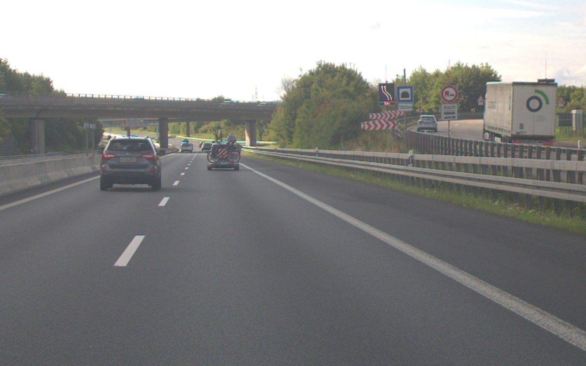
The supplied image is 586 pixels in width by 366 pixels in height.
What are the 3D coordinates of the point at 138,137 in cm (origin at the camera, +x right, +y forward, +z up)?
(-470, 4568, 138)

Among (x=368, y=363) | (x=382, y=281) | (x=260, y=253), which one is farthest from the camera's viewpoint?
(x=260, y=253)

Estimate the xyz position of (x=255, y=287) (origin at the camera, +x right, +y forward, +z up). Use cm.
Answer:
(-39, 1580, -108)

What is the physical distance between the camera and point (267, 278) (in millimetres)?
16698

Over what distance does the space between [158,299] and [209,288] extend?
3.56 ft

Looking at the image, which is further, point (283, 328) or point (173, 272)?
point (173, 272)

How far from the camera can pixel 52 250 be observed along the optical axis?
68.1 feet

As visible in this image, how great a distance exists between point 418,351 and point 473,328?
1.55m

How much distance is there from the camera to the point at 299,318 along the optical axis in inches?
514

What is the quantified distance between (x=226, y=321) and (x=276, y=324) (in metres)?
0.48

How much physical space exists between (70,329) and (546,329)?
3883 mm

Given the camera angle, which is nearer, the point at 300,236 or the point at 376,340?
the point at 376,340

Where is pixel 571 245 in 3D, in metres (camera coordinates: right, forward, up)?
(4.12, 22.47, -0.92)

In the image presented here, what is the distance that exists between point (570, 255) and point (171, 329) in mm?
9440

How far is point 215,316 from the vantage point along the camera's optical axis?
13.2m

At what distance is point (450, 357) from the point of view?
10.7m

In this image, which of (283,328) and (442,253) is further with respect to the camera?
(442,253)

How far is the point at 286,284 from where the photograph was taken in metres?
16.2

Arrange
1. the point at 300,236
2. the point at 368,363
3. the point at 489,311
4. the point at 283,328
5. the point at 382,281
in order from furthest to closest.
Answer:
the point at 300,236 > the point at 382,281 > the point at 489,311 > the point at 283,328 > the point at 368,363

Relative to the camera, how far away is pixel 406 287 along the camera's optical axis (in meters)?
15.9

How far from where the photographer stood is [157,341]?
1145 cm

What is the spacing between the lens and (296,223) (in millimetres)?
27943

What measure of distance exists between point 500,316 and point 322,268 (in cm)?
488
